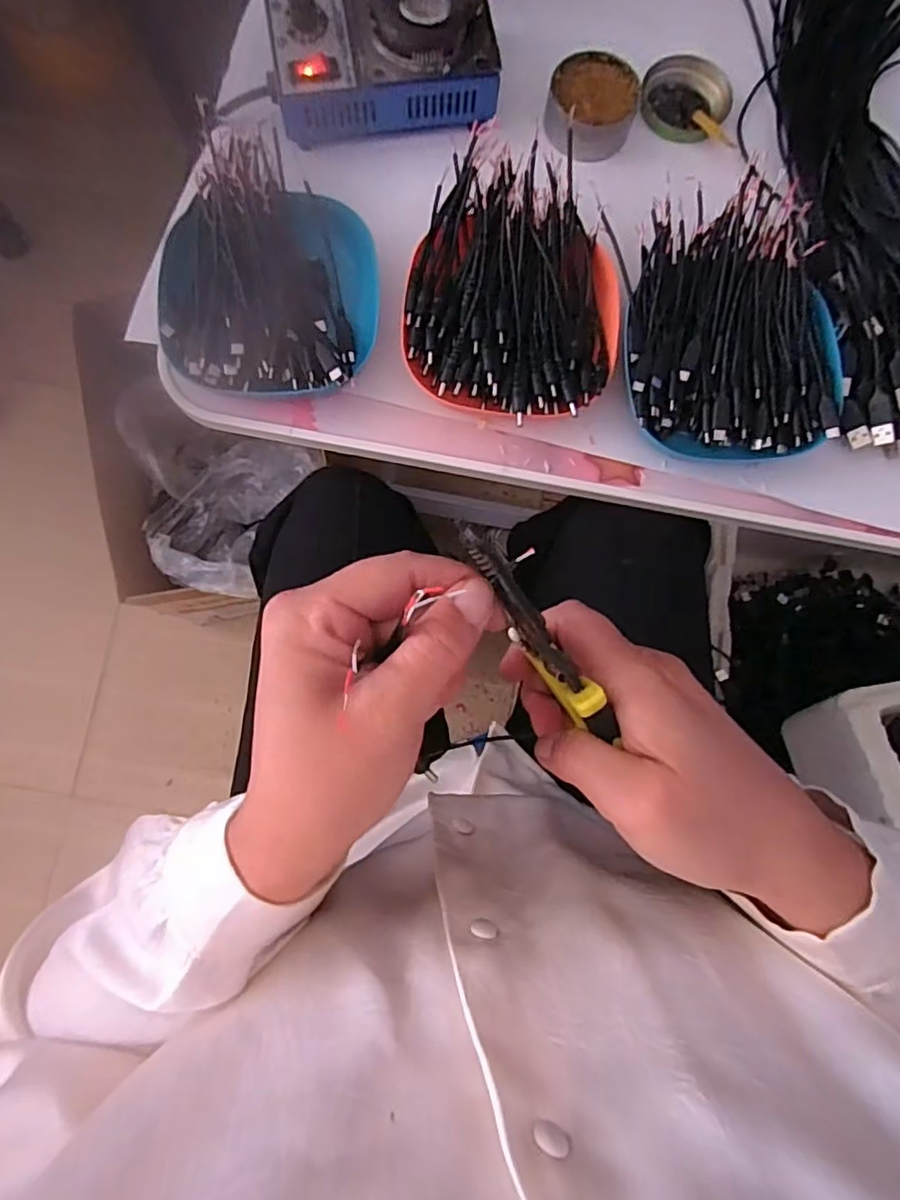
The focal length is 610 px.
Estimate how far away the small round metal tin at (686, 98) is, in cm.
46.2
